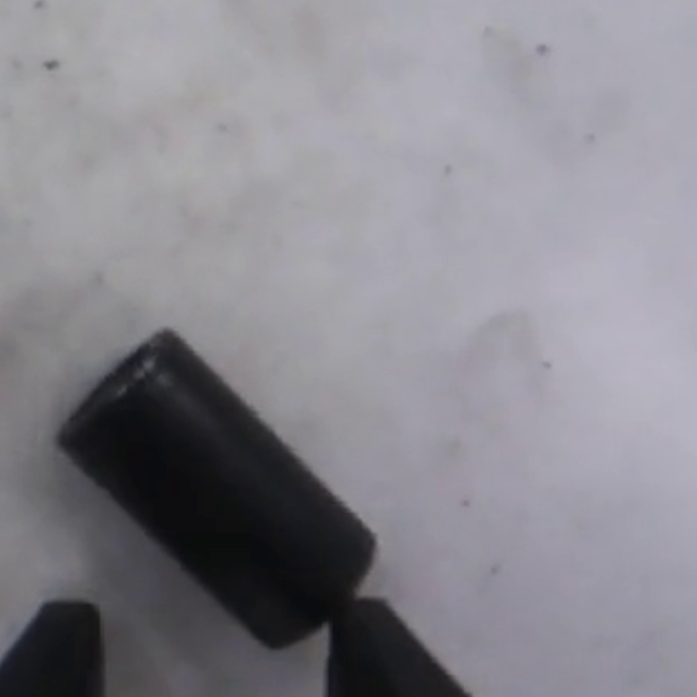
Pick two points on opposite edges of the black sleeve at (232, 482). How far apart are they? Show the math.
True size ≈ 1.7 cm
Opposite edges: (166, 549), (278, 437)
Size in the image = sqrt((278 - 166)^2 + (549 - 437)^2) = 158 px
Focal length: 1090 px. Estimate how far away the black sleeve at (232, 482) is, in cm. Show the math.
Depth = focal length * true size / size in the image = 1090 * 1.7 / 158 = 11.7 cm
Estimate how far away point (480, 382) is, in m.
0.133
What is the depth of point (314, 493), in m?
0.119
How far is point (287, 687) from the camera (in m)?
0.133
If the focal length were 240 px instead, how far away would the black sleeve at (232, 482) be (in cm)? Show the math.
Depth = focal length * true size / size in the image = 240 * 1.7 / 158 = 2.6 cm
